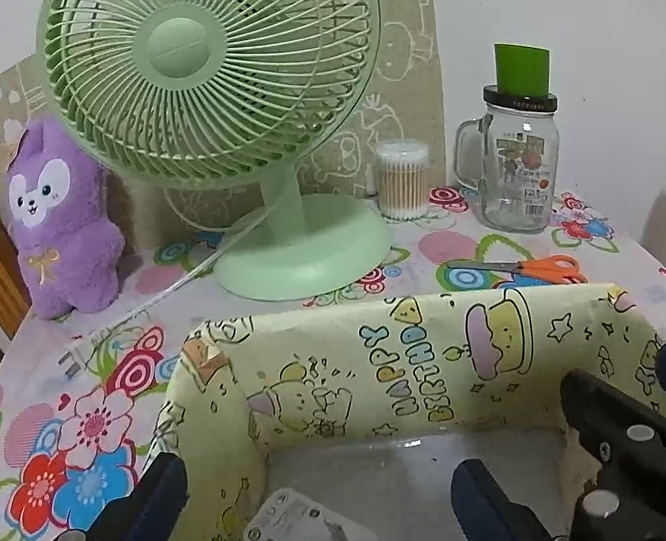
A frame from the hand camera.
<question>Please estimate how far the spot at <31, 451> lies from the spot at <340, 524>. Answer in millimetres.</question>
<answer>267 mm</answer>
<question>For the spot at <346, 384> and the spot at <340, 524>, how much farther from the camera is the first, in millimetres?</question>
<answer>55 mm</answer>
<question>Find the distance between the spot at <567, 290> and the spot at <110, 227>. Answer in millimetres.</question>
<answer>393 mm</answer>
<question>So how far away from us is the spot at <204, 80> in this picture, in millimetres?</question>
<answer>199 mm</answer>
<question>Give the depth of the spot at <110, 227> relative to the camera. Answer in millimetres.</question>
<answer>368 mm</answer>
